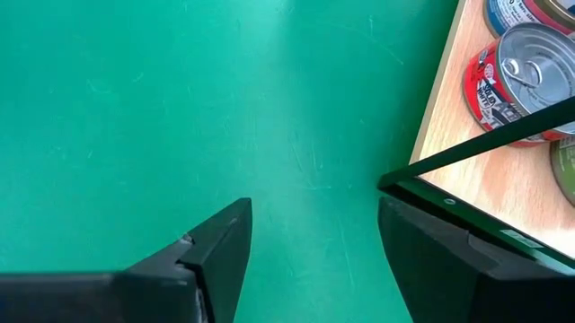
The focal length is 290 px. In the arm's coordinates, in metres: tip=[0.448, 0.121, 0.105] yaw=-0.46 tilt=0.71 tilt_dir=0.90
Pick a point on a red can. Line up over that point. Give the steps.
Red can: at (516, 81)
Going straight down, the gripper lands at: (278, 234)
Error right in the image ~ 0.143 m
Error up in the image ~ 0.091 m
Image right, in the arm's axes = (cos(yaw), sin(yaw)) = (cos(-0.46), sin(-0.46)) = (0.896, -0.444)
Image up, in the arm's axes = (-sin(yaw), cos(yaw)) = (0.444, 0.896)
Move = error right * image right + error up * image up = 0.143 * (0.896, -0.444) + 0.091 * (0.444, 0.896) = (0.169, 0.018) m
Goal = tip + move = (0.448, 0.121) + (0.169, 0.018) = (0.617, 0.139) m
Length of the move = sqrt(0.169**2 + 0.018**2) = 0.170 m
Lined up to begin with (within 0.02 m)? 0.170 >= 0.02, so no
